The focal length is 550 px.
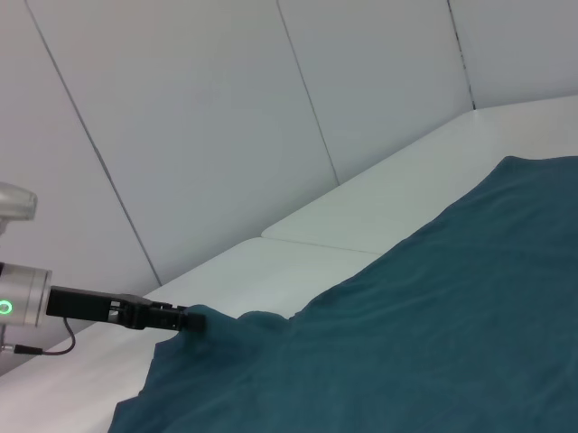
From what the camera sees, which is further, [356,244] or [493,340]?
[356,244]

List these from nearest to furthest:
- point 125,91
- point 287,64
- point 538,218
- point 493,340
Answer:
point 493,340
point 538,218
point 125,91
point 287,64

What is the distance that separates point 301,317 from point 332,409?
0.536 feet

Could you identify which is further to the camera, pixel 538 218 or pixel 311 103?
pixel 311 103

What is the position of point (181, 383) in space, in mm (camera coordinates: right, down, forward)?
(-104, 153, 512)

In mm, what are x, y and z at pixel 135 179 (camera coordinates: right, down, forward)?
(-250, -62, 863)

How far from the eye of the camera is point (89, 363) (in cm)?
67.8

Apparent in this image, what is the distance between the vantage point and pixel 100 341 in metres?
0.73

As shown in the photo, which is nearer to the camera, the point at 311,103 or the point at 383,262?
the point at 383,262

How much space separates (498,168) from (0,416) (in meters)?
0.69

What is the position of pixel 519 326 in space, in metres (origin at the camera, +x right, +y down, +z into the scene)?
(0.173, 0.082, 0.425)

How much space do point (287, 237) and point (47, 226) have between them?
353 mm

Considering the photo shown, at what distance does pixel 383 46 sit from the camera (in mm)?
1088

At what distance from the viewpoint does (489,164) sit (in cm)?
82.8

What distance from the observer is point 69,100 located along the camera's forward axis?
0.80 m

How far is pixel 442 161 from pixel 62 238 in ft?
2.02

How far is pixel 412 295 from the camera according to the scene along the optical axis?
0.53m

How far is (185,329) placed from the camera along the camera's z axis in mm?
543

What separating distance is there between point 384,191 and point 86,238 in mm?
472

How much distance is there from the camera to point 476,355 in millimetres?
408

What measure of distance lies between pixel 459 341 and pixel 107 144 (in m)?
0.61

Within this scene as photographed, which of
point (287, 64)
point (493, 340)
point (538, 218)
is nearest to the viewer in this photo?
point (493, 340)

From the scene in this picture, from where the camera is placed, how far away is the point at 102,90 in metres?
0.82
